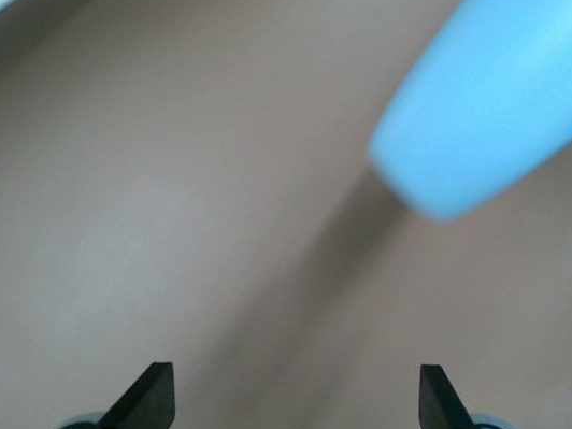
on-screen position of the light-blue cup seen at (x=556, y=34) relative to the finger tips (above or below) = above
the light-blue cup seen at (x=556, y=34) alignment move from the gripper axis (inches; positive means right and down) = [+5, -6]
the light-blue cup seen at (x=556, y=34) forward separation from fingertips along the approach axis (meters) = 0.08
